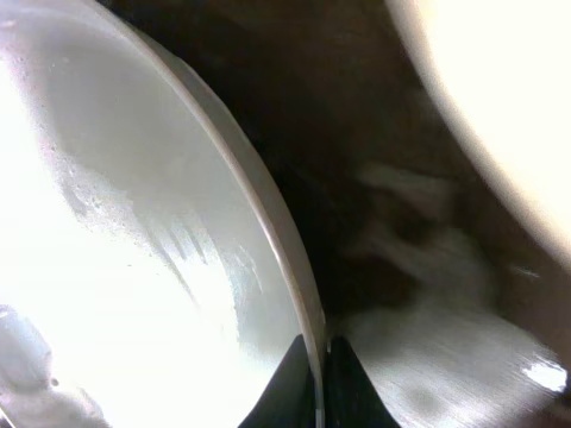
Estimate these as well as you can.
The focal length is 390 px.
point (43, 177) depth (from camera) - 4.9 inches.
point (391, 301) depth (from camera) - 3.4 inches.
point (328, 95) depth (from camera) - 3.1 inches.
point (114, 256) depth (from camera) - 4.8 inches.
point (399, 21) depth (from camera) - 2.6 inches.
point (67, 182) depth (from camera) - 4.7 inches.
